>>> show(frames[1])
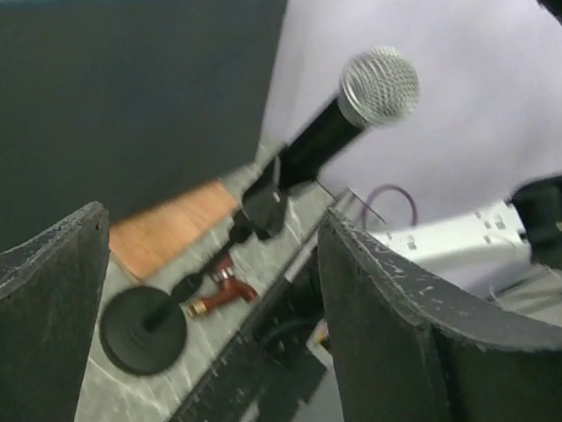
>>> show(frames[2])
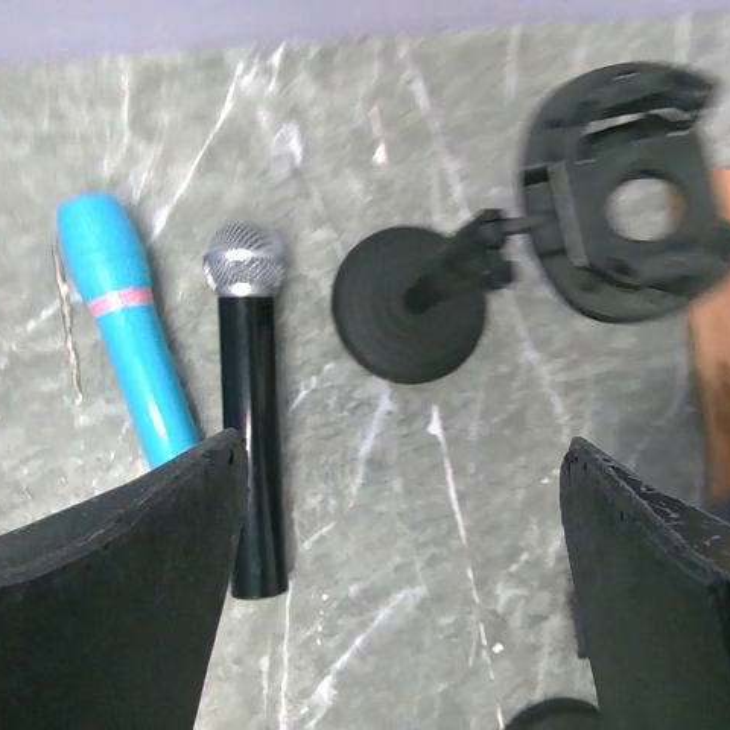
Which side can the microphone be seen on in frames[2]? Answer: left
